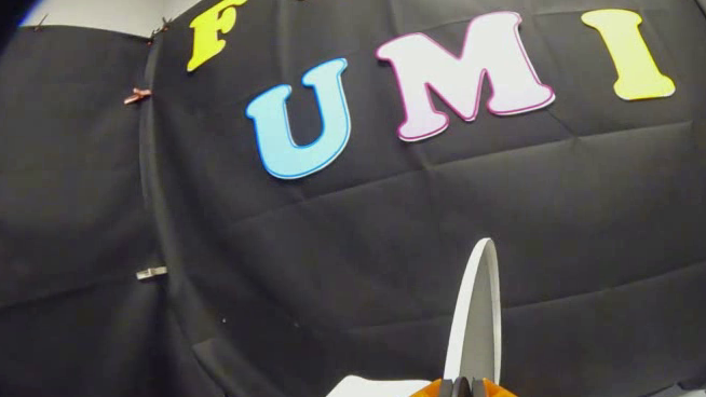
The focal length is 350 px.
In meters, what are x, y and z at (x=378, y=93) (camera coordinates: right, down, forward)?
(0.047, -0.292, 0.831)

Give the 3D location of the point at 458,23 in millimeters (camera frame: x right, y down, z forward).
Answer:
(218, -514, 765)

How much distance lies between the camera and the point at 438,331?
0.729m

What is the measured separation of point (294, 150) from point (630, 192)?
2.665 feet

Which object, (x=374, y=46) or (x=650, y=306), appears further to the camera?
(x=374, y=46)

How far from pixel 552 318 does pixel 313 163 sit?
70.2cm

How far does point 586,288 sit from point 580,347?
16.6cm

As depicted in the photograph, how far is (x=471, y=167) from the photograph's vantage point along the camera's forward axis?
0.718 m

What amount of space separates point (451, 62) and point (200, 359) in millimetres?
1263

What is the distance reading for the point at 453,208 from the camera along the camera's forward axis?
28.65 inches

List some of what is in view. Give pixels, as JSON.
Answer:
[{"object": "toilet lid", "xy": [478, 316]}]

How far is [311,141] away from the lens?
2.957 ft

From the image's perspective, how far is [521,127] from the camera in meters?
0.679

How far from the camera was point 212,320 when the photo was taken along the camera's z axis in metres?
1.050

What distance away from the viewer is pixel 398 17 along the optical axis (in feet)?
2.749

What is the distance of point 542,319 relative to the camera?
2.063ft

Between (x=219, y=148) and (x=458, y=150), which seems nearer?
(x=458, y=150)
